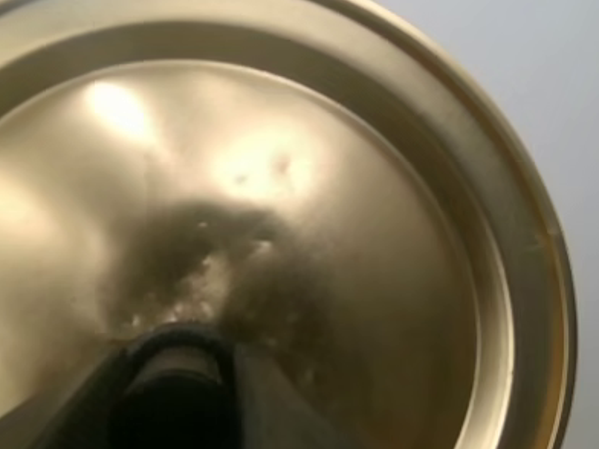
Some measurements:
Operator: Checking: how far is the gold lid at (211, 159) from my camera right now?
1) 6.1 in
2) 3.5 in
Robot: 1)
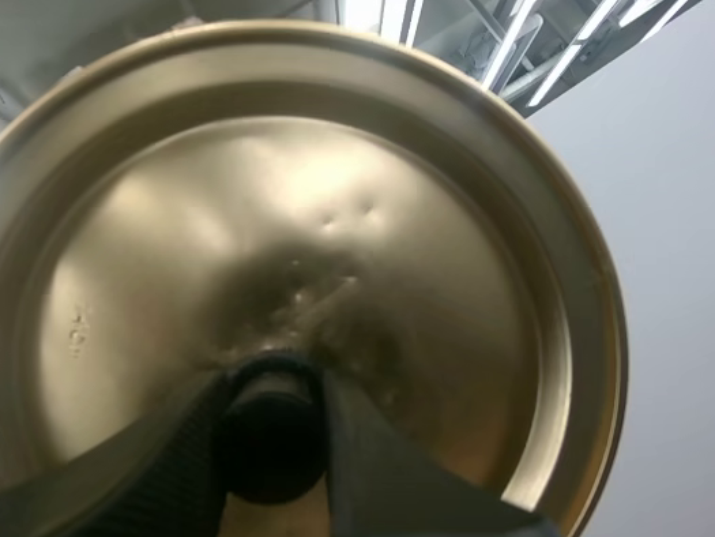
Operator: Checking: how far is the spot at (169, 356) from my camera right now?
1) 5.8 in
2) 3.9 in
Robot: 1)
